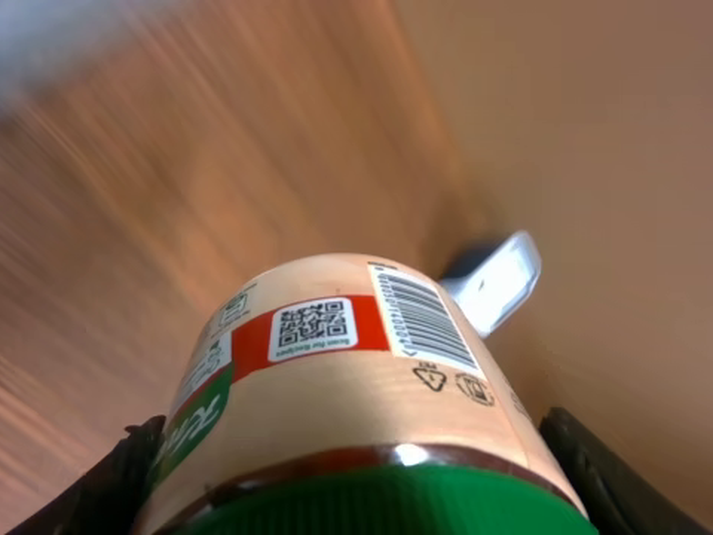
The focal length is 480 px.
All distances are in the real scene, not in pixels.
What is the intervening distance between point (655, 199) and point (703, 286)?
5.35 inches

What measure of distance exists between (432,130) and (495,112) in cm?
7.8

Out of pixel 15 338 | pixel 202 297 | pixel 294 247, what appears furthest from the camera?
pixel 294 247

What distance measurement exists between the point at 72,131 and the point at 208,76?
0.120 m

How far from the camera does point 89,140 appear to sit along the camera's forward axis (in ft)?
1.196

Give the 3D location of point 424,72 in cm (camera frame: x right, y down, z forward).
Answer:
(8.3, -23.8, 58.5)

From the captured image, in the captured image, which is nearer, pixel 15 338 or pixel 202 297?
pixel 15 338

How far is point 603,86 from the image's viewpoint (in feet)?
1.546

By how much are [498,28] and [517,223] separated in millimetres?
276

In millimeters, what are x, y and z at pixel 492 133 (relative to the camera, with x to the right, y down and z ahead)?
(171, -169, 599)

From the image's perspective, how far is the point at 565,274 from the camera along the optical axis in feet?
2.289

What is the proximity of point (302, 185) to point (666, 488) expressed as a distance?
99.4 centimetres

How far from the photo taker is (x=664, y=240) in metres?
0.552

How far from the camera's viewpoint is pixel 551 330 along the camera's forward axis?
818 mm

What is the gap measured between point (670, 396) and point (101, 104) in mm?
856

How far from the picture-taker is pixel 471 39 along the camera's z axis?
1.721ft

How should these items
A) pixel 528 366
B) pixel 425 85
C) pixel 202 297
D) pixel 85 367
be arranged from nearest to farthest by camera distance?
pixel 85 367, pixel 202 297, pixel 425 85, pixel 528 366

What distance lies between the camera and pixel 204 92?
0.416m

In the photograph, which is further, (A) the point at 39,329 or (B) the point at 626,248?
(B) the point at 626,248

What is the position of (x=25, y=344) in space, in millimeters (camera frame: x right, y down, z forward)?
(-235, 55, 349)

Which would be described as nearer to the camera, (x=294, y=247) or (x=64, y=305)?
(x=64, y=305)

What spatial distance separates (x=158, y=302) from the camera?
0.406 metres

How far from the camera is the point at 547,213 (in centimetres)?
63.5
